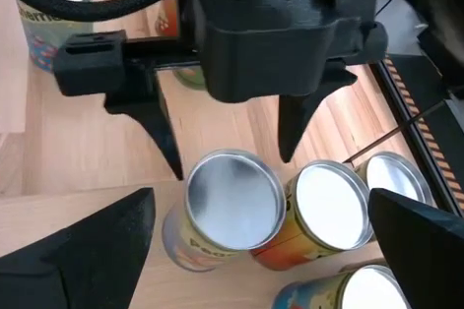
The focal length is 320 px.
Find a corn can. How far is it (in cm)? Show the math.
Pixel: (325, 229)
Edges: (296, 176), (320, 257)
Span in the image = √((320 - 296)² + (257 - 176)²) = 84 px
True span ≈ 6.1 cm
Depth = focal length × true span / span in the image = 320 × 6.1 / 84 = 23.2 cm
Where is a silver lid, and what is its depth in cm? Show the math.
Pixel: (235, 198)
Edges: (235, 150), (235, 249)
Span in the image = 249 - 150 = 99 px
True span ≈ 6.5 cm
Depth = focal length × true span / span in the image = 320 × 6.5 / 99 = 21.0 cm
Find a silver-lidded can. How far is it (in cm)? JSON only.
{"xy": [387, 171], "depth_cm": 26.7}
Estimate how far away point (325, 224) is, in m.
0.221
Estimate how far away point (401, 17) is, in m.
2.583
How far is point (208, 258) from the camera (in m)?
0.219
